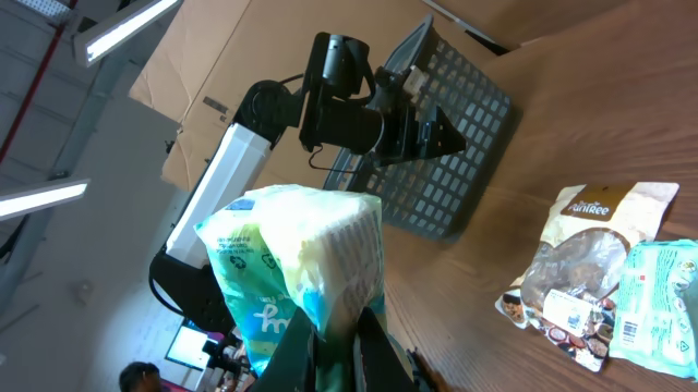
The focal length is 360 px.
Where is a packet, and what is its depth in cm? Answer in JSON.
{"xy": [604, 218], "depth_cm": 43.1}
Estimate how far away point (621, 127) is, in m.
0.502
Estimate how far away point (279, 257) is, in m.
0.089
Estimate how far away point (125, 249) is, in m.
3.195
